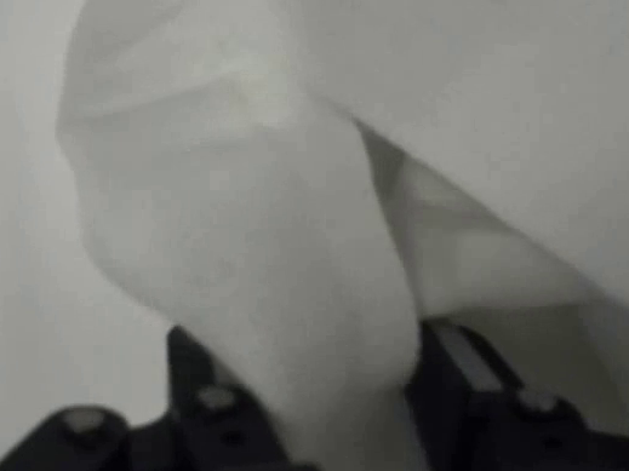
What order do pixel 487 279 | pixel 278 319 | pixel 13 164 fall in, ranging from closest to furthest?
pixel 278 319 → pixel 487 279 → pixel 13 164

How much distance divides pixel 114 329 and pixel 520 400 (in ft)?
0.34

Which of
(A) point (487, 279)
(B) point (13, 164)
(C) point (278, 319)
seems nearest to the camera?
(C) point (278, 319)

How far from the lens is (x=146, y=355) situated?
0.21 metres

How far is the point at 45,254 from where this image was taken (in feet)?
0.68

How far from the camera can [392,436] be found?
0.15 metres

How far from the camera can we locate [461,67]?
156 millimetres

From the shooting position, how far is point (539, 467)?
11.2 cm

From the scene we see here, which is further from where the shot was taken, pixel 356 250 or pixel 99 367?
pixel 99 367

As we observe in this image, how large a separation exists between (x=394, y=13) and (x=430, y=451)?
0.07 meters

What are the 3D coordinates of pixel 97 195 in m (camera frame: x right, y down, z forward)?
(-0.038, -0.007, 0.151)

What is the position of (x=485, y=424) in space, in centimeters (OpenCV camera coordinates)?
(2.4, 2.7, 13.5)

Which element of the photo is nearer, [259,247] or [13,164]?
[259,247]

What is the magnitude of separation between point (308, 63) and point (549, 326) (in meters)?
0.07

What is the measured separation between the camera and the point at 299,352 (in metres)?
0.14

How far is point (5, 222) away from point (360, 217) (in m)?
0.10

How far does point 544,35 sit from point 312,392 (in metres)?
0.07

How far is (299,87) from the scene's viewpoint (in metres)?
0.16

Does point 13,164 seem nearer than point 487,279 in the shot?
No

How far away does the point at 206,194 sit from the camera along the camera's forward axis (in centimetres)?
14.8

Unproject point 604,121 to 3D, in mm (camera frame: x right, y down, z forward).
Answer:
(45, -18, 154)

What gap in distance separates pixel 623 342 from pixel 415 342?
4.7 centimetres

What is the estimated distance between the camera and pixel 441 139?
0.511ft
